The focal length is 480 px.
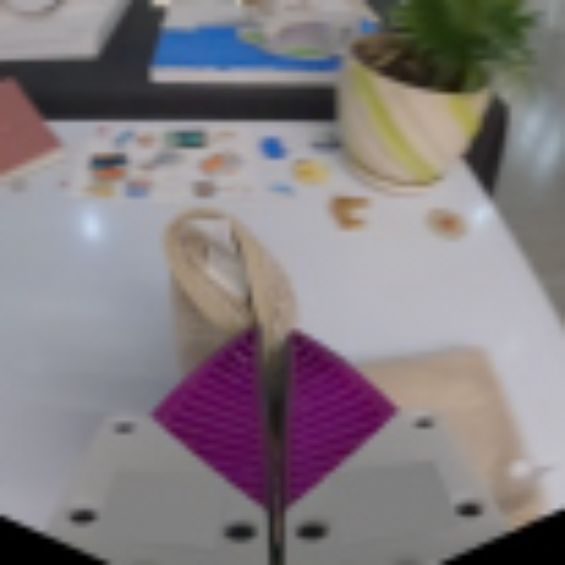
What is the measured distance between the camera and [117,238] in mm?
465

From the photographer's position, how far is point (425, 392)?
361 mm

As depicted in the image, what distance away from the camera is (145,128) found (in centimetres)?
60.0

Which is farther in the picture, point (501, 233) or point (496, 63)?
point (501, 233)

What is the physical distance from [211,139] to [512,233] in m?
1.56

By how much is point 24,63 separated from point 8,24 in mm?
109

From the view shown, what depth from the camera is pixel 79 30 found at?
2.556 feet

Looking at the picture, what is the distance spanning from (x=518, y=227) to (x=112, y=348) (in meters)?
1.81

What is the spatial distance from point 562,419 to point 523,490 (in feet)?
0.35

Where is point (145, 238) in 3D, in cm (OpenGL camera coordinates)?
(-13.8, 4.0, -47.1)

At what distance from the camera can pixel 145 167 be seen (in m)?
0.55

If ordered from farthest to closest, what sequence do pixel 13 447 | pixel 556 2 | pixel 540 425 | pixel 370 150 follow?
1. pixel 556 2
2. pixel 370 150
3. pixel 540 425
4. pixel 13 447

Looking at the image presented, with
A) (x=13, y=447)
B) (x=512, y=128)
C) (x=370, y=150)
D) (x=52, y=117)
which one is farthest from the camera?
(x=512, y=128)

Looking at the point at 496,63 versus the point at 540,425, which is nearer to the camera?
the point at 540,425

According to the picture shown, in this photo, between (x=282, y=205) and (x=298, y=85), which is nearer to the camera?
(x=282, y=205)

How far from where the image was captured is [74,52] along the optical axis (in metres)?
0.80

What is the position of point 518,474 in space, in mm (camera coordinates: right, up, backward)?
(169, -154, -302)

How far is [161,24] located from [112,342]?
2.716 ft

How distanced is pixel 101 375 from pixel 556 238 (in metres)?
1.91

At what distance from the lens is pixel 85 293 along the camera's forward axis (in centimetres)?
41.6

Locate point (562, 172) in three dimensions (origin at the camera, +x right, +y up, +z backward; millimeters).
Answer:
(1430, 471, -2108)

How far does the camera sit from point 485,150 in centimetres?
83.4

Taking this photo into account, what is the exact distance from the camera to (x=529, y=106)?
2.58 meters
